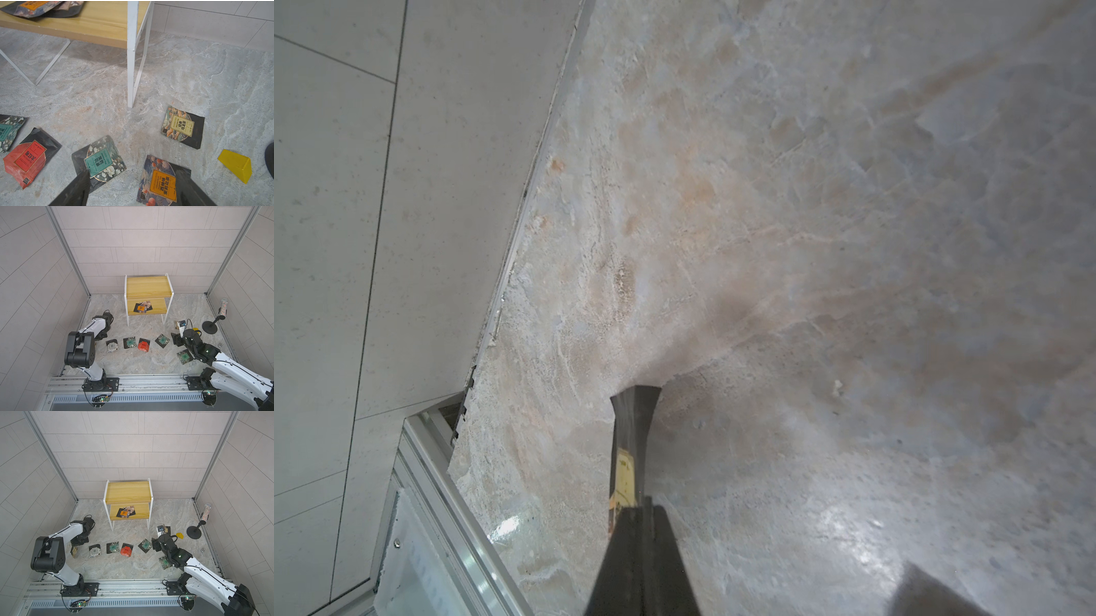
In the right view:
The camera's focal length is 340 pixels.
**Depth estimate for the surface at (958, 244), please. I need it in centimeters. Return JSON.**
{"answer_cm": 10.4}

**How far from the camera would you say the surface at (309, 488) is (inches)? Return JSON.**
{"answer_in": 9.4}

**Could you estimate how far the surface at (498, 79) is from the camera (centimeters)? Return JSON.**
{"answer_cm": 19.2}

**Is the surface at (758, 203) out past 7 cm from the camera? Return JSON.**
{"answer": true}

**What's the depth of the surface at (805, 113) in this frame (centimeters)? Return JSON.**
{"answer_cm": 11.8}

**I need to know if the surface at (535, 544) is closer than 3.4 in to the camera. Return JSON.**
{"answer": false}

